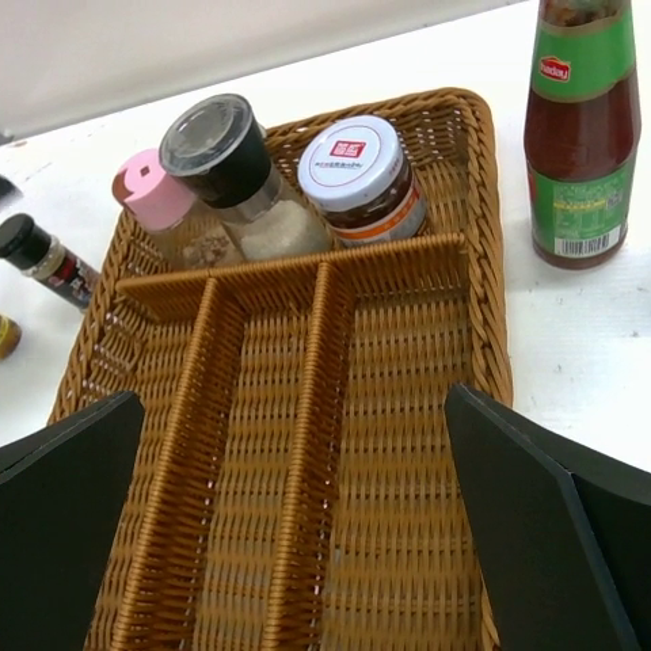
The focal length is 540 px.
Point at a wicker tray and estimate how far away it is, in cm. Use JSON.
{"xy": [294, 518], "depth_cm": 26.3}
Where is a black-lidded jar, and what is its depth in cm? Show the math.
Location: (19, 243)
Endpoints: (34, 279), (59, 240)
Span in the image = sqrt((59 - 34)**2 + (279 - 240)**2) = 46 px
Actual span ~ 3.7 cm
Distance = focal length * actual span / span in the image = 540 * 3.7 / 46 = 43.4 cm
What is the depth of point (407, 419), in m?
0.316
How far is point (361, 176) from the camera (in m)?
0.290
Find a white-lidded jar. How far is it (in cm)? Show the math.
Location: (357, 176)
Endpoints: (334, 125), (382, 240)
Span in the image = sqrt((382 - 334)**2 + (240 - 125)**2) = 125 px
Actual span ~ 7.4 cm
Distance = focal length * actual span / span in the image = 540 * 7.4 / 125 = 32.0 cm
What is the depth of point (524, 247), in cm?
34.7
